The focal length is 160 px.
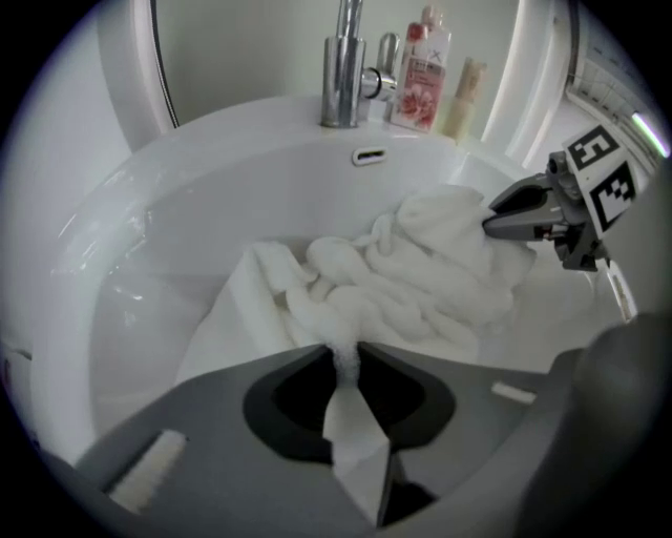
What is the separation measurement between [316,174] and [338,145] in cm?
3.9

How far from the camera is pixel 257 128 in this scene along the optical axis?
0.443ft

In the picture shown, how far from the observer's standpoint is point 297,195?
0.464 ft

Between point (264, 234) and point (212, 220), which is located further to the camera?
point (264, 234)

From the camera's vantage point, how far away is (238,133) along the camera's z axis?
0.420ft

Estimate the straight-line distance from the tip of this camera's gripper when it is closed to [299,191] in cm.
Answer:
13.6

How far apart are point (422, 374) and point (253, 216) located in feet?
0.555

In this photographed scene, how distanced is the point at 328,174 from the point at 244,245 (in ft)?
0.359

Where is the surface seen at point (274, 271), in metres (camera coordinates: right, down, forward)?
(-0.058, 0.005, 0.136)

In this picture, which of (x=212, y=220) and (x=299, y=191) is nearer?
(x=212, y=220)

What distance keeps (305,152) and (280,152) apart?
22 mm

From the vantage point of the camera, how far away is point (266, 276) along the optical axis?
0.441 feet

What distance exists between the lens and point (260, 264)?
0.136 metres

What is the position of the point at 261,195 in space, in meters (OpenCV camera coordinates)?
(-0.069, -0.062, 0.125)

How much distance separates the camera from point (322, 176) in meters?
0.144

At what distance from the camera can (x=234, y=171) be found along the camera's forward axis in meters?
0.105

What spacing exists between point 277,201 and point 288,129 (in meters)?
0.088

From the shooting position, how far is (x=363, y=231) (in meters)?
0.194

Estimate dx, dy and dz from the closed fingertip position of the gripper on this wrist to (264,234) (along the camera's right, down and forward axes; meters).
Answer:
(-0.081, -0.084, 0.034)

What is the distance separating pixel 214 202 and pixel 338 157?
0.124m

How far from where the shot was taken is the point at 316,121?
0.486 ft

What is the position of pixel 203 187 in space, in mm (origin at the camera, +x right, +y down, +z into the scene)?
(-111, -64, 97)
